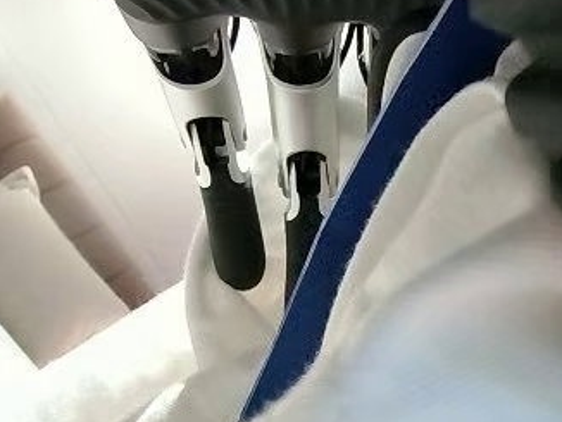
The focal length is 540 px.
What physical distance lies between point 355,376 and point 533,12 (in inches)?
1.79

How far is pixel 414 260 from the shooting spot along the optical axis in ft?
0.23

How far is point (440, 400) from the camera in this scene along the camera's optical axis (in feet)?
0.21

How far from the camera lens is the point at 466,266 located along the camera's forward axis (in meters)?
0.07

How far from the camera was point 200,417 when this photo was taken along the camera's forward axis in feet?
0.61

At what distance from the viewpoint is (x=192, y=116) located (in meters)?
0.15

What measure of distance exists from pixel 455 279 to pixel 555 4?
3.1 cm

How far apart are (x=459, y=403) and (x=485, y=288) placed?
0.01m

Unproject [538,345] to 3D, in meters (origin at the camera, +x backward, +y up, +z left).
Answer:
(-0.063, -0.017, -0.032)

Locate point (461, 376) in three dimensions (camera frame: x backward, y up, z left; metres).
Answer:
(-0.064, -0.021, -0.023)

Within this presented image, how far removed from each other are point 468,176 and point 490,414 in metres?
0.03

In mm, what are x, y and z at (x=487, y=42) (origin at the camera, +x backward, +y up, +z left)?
(-105, 31, -39)

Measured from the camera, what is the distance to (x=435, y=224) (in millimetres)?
70

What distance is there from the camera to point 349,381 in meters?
0.07

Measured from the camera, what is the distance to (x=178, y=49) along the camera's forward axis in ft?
0.41

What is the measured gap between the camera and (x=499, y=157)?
0.07 meters
